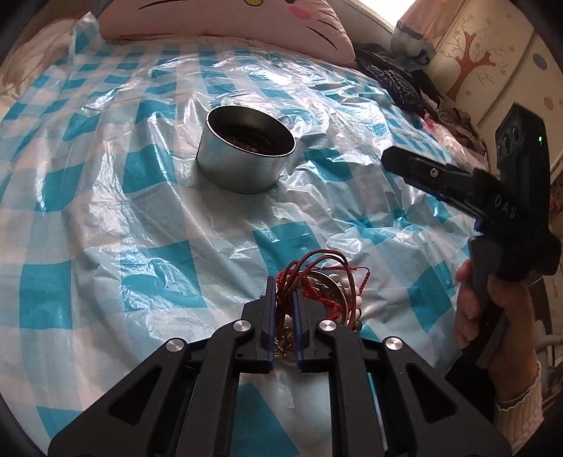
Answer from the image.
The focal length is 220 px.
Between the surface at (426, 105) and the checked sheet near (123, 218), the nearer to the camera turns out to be the checked sheet near (123, 218).
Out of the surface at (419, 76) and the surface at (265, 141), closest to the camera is the surface at (265, 141).
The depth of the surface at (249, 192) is 21.4 centimetres.
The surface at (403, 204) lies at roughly 30.0 centimetres from the camera.
